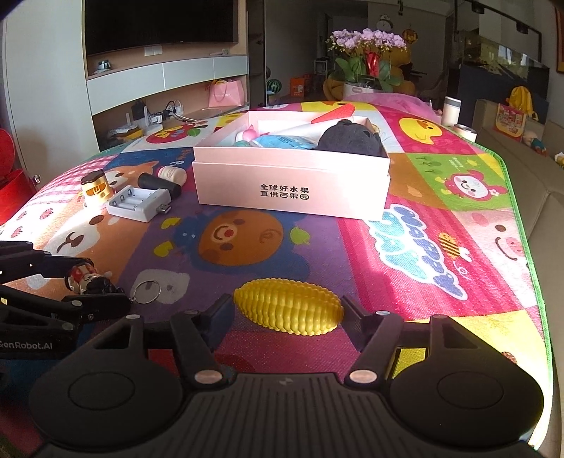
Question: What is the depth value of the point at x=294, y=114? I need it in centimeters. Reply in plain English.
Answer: Relative to the camera, the point at x=294, y=114 sits at a depth of 39 centimeters.

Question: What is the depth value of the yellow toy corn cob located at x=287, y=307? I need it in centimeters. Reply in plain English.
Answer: Relative to the camera, the yellow toy corn cob located at x=287, y=307 sits at a depth of 12 centimeters.

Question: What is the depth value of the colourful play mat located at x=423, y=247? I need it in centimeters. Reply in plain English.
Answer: Relative to the camera, the colourful play mat located at x=423, y=247 sits at a depth of 24 centimeters.

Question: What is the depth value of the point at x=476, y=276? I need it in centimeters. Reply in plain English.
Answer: Relative to the camera, the point at x=476, y=276 sits at a depth of 22 centimeters.

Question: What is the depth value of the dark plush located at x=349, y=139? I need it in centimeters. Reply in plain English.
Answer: Relative to the camera, the dark plush located at x=349, y=139 sits at a depth of 24 centimeters.

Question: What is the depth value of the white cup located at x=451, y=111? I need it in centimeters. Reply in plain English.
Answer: Relative to the camera, the white cup located at x=451, y=111 sits at a depth of 73 centimeters.

